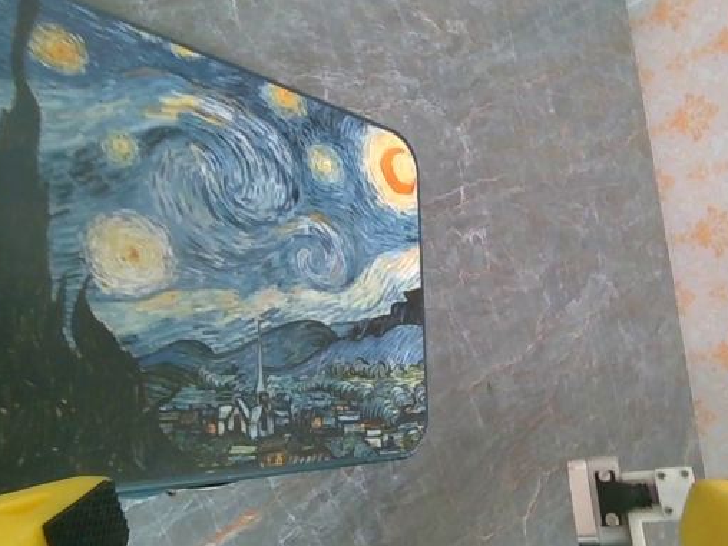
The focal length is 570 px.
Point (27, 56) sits 14 cm from the camera.
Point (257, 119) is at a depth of 19 cm.
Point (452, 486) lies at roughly 32 cm from the camera.
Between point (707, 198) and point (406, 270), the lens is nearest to point (406, 270).
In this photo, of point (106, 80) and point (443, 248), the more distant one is point (443, 248).
